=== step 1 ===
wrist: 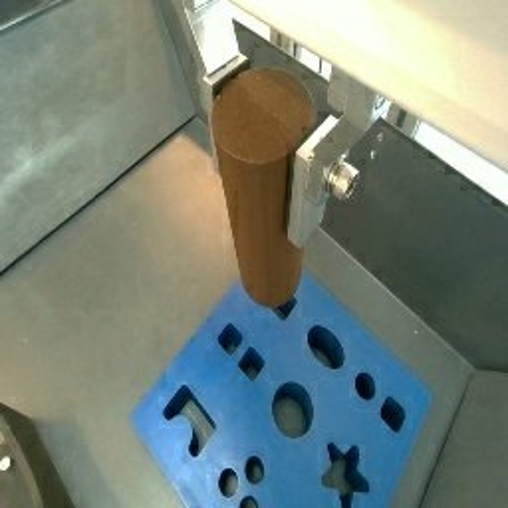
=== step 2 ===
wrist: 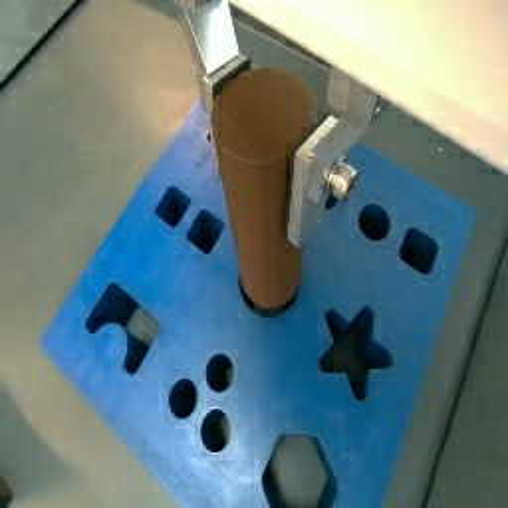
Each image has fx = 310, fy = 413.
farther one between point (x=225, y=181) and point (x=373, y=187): Point (x=373, y=187)
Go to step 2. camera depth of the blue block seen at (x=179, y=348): 208 mm
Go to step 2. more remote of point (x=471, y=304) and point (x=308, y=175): Point (x=471, y=304)
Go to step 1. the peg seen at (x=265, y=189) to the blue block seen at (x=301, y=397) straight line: 277 mm
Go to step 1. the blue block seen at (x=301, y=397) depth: 350 mm
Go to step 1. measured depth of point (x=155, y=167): 547 mm
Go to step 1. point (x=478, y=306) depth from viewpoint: 347 mm
